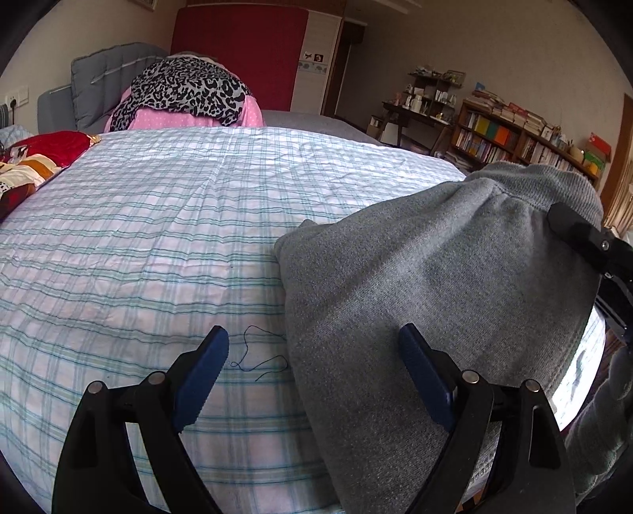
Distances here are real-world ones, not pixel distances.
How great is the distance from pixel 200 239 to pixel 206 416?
0.667 feet

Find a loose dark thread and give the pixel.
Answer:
(246, 370)

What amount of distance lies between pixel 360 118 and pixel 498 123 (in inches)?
112.88

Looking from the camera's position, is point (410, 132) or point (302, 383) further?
point (410, 132)

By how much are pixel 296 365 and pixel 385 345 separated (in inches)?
2.06

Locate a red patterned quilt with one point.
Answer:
(36, 158)

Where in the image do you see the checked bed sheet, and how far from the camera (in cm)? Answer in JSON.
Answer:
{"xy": [158, 237], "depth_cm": 24.6}

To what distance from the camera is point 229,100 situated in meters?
0.807

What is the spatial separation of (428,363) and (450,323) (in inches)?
1.90

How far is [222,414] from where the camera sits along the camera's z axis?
0.386 feet

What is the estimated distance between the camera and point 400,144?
3.165 m

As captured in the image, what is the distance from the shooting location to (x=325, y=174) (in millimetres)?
507

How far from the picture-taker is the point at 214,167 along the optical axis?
0.435 m

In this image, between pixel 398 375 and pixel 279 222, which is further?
pixel 279 222

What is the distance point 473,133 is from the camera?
1.881 metres

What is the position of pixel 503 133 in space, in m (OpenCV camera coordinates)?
(1.810, -1.206, 1.540)

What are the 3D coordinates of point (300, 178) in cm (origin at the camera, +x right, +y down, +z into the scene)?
(-2.6, -16.3, 46.4)

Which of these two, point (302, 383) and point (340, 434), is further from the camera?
point (302, 383)

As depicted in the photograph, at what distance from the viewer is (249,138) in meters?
0.564

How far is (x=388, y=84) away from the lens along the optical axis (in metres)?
3.088
